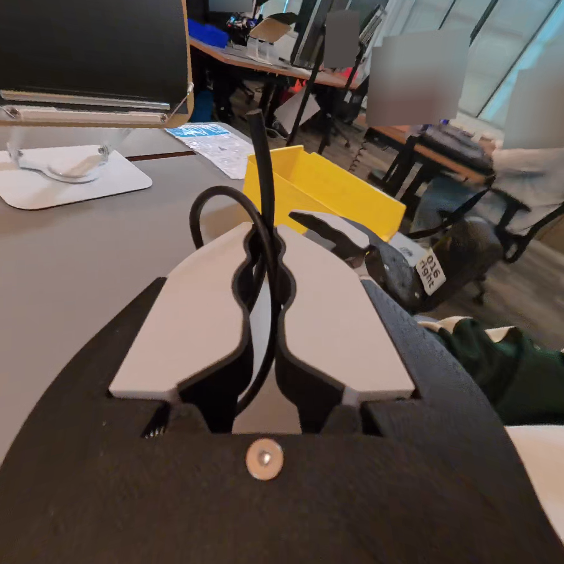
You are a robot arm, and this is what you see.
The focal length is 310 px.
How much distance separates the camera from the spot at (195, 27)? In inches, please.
85.4 inches.
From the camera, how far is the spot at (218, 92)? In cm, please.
277.7 centimetres.
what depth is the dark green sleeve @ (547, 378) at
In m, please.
0.390 metres.
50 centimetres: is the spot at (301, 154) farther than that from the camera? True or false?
True.
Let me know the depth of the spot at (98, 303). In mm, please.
353 millimetres.
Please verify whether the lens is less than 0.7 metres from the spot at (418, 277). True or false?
True.
